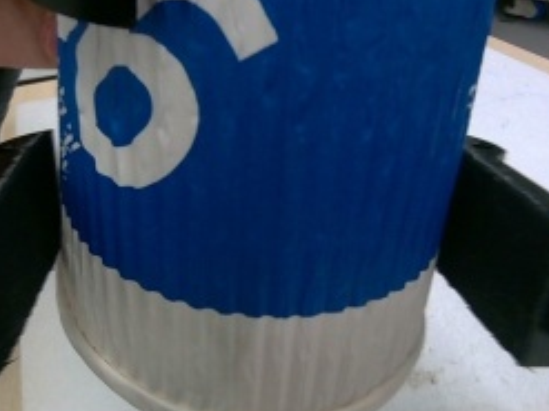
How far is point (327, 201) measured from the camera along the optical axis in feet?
0.242

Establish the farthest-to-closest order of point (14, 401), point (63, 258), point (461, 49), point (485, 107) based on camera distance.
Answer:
point (485, 107) → point (14, 401) → point (63, 258) → point (461, 49)

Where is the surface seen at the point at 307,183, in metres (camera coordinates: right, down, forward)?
(0.005, -0.003, 0.072)

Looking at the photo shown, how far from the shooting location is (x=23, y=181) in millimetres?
83

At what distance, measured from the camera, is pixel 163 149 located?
0.228 feet

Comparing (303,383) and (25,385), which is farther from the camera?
(25,385)

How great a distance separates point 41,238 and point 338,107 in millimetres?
63

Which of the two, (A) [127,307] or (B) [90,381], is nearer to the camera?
(A) [127,307]

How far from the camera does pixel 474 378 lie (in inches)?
9.51

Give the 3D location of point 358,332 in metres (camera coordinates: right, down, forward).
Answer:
(0.014, 0.022, 0.089)

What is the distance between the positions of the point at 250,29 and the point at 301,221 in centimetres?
2.9

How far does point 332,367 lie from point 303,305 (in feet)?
0.052

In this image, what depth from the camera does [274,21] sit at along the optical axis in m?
0.062

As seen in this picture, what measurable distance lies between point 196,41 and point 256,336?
4.8cm

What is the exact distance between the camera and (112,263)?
0.265 feet

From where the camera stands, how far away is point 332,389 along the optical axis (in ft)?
0.300

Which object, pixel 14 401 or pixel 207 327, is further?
pixel 14 401

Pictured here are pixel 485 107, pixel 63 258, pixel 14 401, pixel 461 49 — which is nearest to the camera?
pixel 461 49

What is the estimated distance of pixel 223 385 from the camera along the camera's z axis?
8.5 centimetres

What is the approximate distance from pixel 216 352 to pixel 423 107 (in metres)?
0.051

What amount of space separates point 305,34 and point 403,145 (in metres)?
0.024

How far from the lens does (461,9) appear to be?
7.1 centimetres

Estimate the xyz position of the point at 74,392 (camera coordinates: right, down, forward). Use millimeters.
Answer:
(-95, 89, 221)
